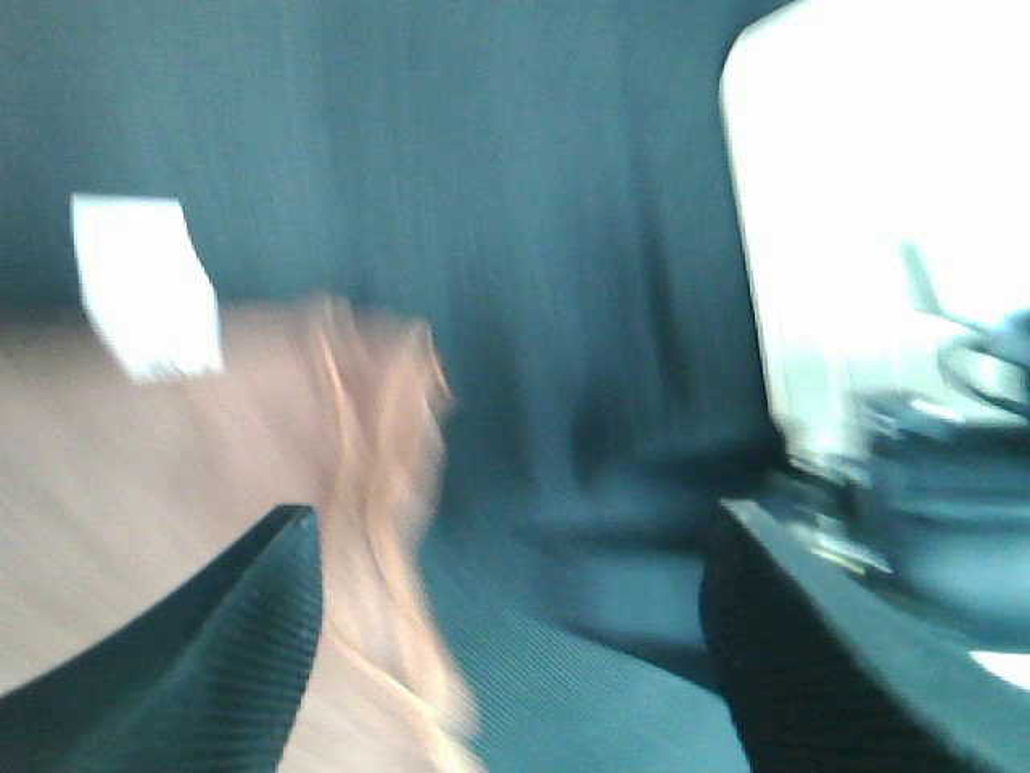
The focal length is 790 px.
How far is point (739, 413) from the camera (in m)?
0.410
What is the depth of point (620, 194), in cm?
37.7
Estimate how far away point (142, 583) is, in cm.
21.5
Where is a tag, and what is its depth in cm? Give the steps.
Position in the image: (145, 285)
Endpoints: (134, 198), (160, 378)
Span in the image = √((160 - 134)² + (378 - 198)²) = 182 px
Actual span ≈ 5.2 cm
Distance from the camera = focal length × actual span / span in the image = 790 × 5.2 / 182 = 22.6 cm
